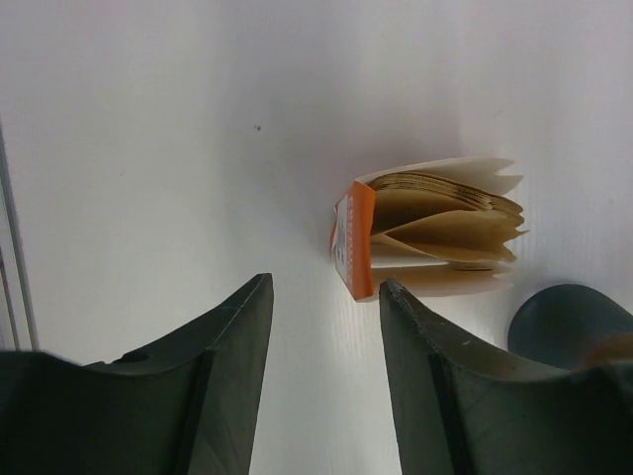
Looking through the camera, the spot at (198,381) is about 6.7 centimeters away.
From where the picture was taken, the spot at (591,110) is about 28.1 centimeters away.
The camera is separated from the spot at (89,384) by 4.2 centimeters.
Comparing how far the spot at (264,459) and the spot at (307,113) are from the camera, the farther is the spot at (264,459).
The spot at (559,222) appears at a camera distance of 29.4 centimeters.
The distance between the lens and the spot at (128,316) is 30.4 centimeters.
